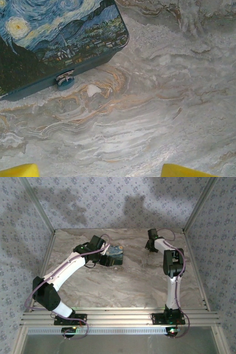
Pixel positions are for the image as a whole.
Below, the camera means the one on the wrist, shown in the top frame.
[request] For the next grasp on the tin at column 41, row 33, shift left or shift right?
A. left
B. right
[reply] A
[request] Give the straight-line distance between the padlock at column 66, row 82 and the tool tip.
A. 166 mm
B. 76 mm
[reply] A
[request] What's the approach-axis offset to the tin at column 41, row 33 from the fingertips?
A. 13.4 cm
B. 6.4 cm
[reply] A
